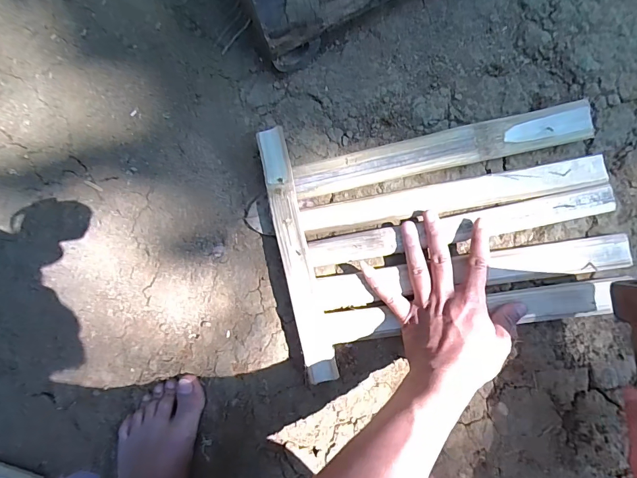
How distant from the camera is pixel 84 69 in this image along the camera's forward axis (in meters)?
0.494

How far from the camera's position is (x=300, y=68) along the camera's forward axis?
0.454m

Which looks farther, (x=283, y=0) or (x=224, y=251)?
(x=224, y=251)

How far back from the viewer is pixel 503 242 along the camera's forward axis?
41.1 cm

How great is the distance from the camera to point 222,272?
1.494 ft

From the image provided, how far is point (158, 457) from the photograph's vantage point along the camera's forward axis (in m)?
0.415

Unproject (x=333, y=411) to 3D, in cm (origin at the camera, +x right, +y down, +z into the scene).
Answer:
(1.7, 19.3, 41.7)

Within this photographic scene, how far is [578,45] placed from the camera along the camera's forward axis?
0.414 m

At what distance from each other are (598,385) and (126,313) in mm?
550

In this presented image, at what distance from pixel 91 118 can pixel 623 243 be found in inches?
25.03

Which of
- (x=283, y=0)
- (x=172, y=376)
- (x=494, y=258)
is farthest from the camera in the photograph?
(x=172, y=376)

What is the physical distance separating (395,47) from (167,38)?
11.50 inches

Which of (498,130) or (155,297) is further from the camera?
(155,297)

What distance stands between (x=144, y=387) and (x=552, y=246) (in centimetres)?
50.3

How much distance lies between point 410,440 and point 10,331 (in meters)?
0.527

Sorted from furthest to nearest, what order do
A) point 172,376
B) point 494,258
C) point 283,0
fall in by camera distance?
point 172,376 > point 494,258 > point 283,0

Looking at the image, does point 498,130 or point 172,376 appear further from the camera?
point 172,376

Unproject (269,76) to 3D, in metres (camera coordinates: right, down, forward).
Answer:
(-0.060, -0.200, 0.459)

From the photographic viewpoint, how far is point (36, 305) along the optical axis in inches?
18.76

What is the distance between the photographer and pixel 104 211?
0.479 metres

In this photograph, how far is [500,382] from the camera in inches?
16.02

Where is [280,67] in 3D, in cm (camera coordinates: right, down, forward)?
(-4.5, -19.9, 43.4)

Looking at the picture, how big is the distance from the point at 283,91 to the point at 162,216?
216mm
